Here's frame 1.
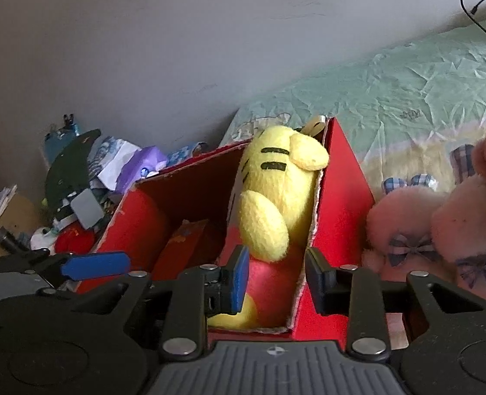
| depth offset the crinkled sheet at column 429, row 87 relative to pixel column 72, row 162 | -368 mm. |
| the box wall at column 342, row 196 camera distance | 247 mm. |
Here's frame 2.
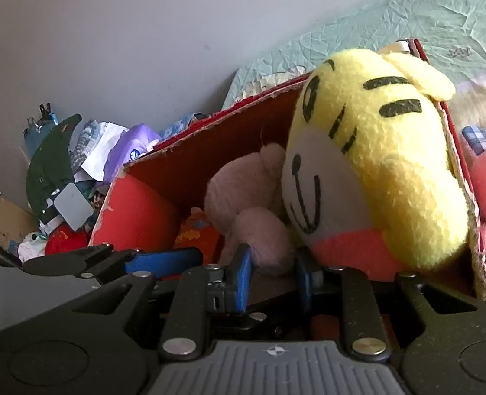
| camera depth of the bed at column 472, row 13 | 293 mm. |
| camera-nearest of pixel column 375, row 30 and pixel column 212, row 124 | Pixel column 212, row 124. |
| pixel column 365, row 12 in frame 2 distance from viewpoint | 455 mm. |
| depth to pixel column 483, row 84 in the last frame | 243 mm. |
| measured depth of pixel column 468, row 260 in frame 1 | 184 mm. |
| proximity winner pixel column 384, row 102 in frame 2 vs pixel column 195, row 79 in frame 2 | Pixel column 384, row 102 in frame 2. |
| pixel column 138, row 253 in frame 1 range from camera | 418 mm. |
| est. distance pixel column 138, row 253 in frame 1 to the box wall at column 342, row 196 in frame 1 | 290 mm. |
